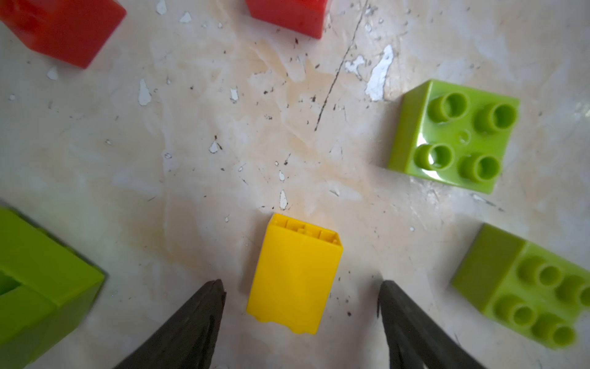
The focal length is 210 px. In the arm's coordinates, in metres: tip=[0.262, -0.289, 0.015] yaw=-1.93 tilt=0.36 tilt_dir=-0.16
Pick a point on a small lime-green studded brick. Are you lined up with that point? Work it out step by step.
Small lime-green studded brick: at (455, 124)
Going straight down, the gripper lands at: (297, 293)
Error right in the image ≈ 0.056 m
Error up in the image ≈ 0.069 m
Image right, in the arm's axes = (cos(yaw), sin(yaw)) = (cos(-1.93), sin(-1.93)) = (-0.352, -0.936)
Image up, in the arm's axes = (-sin(yaw), cos(yaw)) = (0.936, -0.352)
Move = error right × image right + error up × image up = 0.056 × (-0.352, -0.936) + 0.069 × (0.936, -0.352) = (0.045, -0.077) m
Goal = tip + move = (0.262, -0.289) + (0.045, -0.077) = (0.307, -0.366) m
Distance to move = √(0.045² + (-0.077)²) = 0.089 m
Lined up (within 0.02 m)? 0.089 ≥ 0.02, so no
